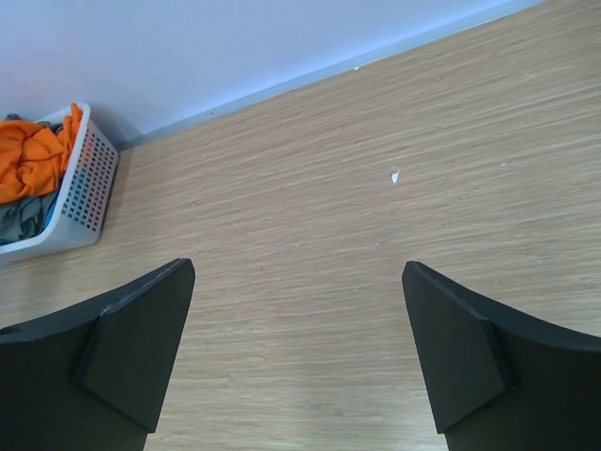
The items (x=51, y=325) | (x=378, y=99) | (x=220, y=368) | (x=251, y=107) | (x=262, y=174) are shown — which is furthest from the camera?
(x=251, y=107)

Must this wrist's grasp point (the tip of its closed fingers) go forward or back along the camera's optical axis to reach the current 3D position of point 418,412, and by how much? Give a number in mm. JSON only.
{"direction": "forward", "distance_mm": 191}

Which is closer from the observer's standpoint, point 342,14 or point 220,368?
point 220,368

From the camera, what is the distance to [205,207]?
1.826ft

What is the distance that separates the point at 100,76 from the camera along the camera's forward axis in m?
0.592

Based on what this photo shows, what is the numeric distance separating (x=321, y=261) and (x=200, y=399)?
221 mm

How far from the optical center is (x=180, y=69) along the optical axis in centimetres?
57.9

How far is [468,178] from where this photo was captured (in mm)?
404

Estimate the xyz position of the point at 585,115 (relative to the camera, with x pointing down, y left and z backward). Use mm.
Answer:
(-114, -294, -377)

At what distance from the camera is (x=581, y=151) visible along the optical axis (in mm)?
365

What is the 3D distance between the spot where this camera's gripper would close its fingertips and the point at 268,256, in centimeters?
33.0

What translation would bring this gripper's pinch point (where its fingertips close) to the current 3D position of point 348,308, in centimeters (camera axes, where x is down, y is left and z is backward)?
(7.4, -5.4, -25.6)

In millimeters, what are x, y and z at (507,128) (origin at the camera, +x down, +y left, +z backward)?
(-108, -229, -406)

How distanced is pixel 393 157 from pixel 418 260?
0.136 metres

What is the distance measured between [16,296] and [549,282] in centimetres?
83.6

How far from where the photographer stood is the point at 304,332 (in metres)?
0.417

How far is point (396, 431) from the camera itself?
13.46 inches

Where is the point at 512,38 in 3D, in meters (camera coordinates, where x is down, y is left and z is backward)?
(-0.229, -0.258, -0.446)

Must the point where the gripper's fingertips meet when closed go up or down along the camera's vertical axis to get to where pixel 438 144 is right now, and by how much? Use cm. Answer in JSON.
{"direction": "up", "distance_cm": 11.4}

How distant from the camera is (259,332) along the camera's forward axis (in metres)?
0.440

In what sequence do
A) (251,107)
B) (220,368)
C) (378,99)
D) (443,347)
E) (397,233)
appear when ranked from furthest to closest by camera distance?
(251,107)
(378,99)
(220,368)
(397,233)
(443,347)

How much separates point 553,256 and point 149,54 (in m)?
0.589

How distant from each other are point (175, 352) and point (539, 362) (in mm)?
112

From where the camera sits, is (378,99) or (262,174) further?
(262,174)

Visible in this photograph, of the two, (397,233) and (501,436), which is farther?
(397,233)

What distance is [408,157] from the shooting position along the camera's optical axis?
1.459 feet

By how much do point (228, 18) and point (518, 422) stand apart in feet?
1.824
